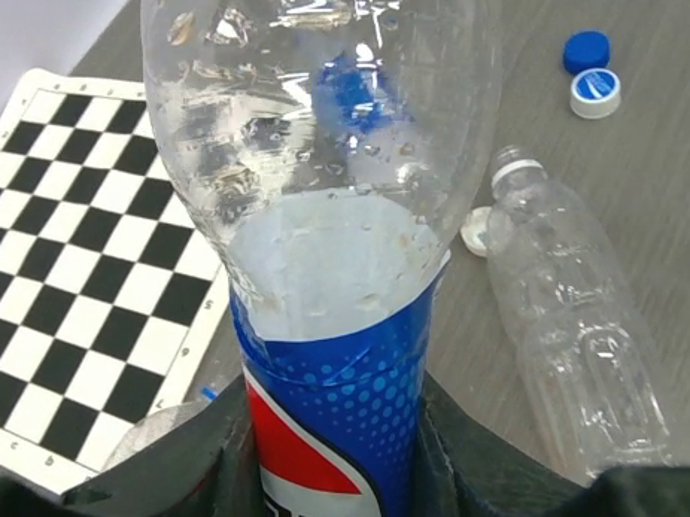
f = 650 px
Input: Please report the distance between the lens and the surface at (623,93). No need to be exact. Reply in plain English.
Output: 0.43 m or so.
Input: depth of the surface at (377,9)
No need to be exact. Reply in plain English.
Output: I'd say 0.09 m.
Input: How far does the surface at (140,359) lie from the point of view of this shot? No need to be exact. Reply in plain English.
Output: Close to 0.44 m.
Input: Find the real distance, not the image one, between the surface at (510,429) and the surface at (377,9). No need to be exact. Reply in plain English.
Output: approx 0.30 m
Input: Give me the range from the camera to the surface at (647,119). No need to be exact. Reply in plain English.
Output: I'd say 0.41 m.
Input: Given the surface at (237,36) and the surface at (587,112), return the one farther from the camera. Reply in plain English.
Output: The more distant is the surface at (587,112).
